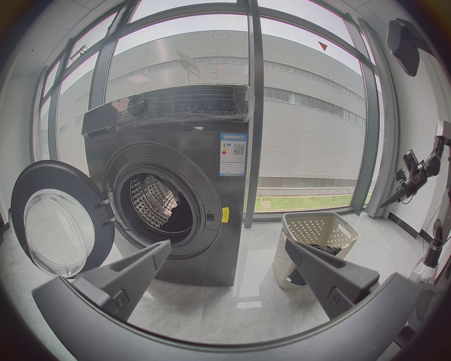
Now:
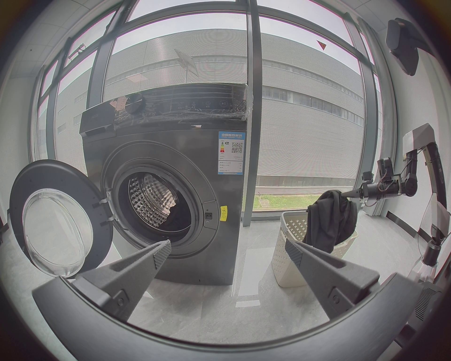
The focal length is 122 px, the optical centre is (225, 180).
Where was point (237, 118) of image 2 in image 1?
[239, 120]
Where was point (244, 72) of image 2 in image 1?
[246, 74]
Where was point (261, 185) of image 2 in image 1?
[262, 186]
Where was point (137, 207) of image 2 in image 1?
[139, 208]
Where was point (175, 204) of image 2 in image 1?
[176, 205]
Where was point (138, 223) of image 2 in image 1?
[139, 224]
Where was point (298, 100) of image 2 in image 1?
[299, 100]
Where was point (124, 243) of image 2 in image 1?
[126, 244]
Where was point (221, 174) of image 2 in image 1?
[223, 175]
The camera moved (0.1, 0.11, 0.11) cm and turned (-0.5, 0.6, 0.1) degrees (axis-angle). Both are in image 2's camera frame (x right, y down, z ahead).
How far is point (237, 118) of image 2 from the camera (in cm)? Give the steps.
In image 1: (239, 120)
Lens distortion: too large to triangulate
Estimated depth ≈ 27.6 cm
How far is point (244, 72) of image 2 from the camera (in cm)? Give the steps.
In image 1: (246, 74)
Lens distortion: too large to triangulate
Estimated depth ≈ 75.9 cm
